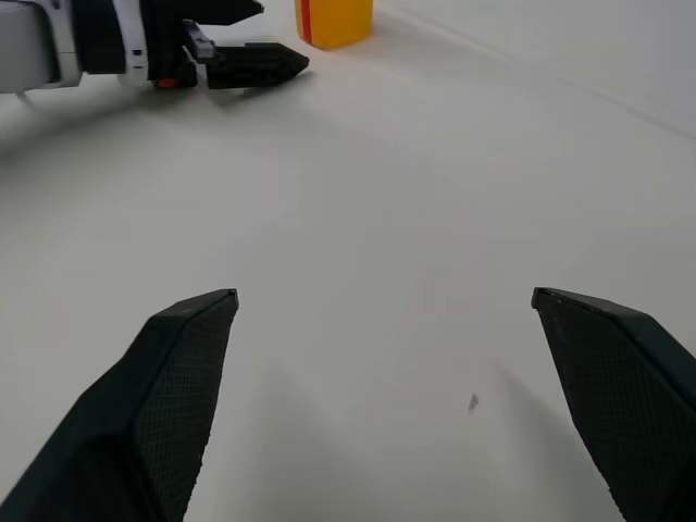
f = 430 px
**Which one is closer to the lens, the surface at (150, 368) or the surface at (464, 383), in this image? Answer in a sentence.**
Between the surface at (150, 368) and the surface at (464, 383), the one more in the foreground is the surface at (150, 368).

**i need the depth for the surface at (136, 87)
Answer in a sentence.**
The camera is separated from the surface at (136, 87) by 30.1 cm.

**The surface at (136, 87) from the surface at (150, 368), distance? Answer in a sentence.**
The real-world distance between the surface at (136, 87) and the surface at (150, 368) is approximately 30.2 cm.

**For this image, determine the depth of the surface at (564, 324). Answer in a sentence.**
The depth at the surface at (564, 324) is 8.9 cm.

**What depth would a depth sensor at the camera report for the surface at (145, 345)? Answer in a sentence.**
Seen from the camera, the surface at (145, 345) lies at a depth of 6.8 cm.

**Give me the direct distance from the surface at (169, 390) to the surface at (637, 114). Answer in a sentence.**
The surface at (169, 390) and the surface at (637, 114) are 31.1 cm apart.

**From the camera's point of view, is the surface at (637, 114) or the surface at (169, 390) farther away? Answer in a sentence.**
Between the surface at (637, 114) and the surface at (169, 390), the one that lies farther from the camera is the surface at (637, 114).

